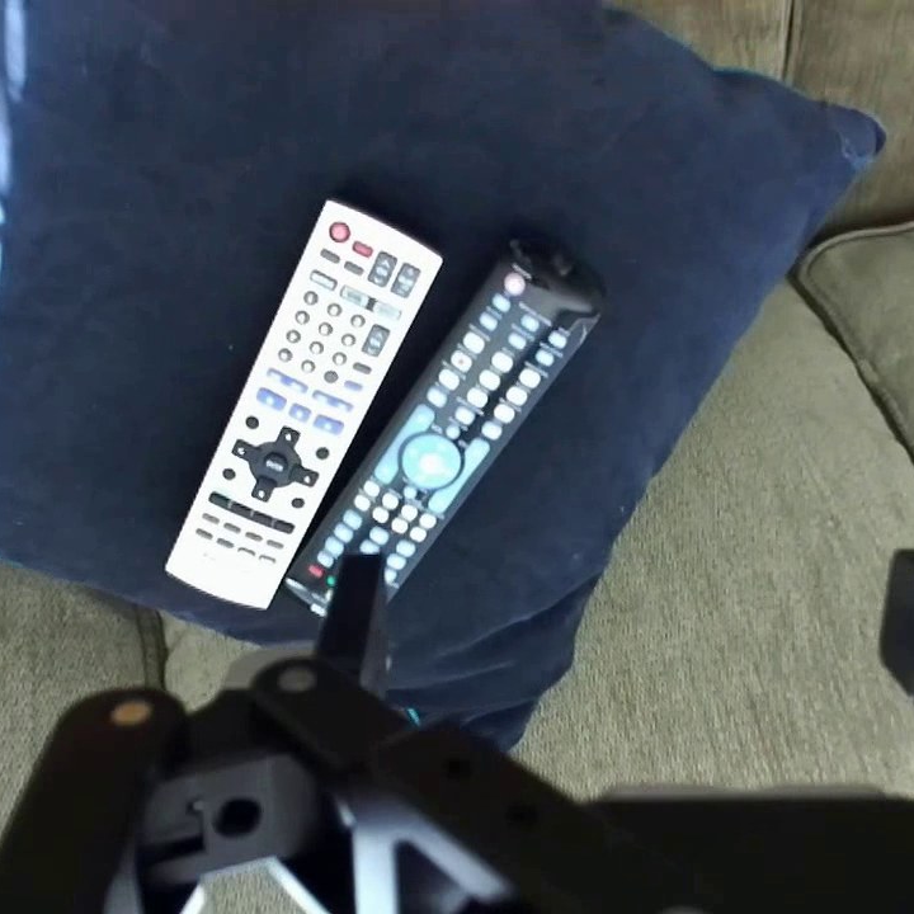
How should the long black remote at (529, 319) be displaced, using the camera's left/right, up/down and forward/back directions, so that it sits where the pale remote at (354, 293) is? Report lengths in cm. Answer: 7.1 centimeters to the left, then 1.0 centimeters up, then 0.3 centimeters back.
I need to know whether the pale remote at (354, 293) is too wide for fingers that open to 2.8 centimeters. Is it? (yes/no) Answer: Yes.
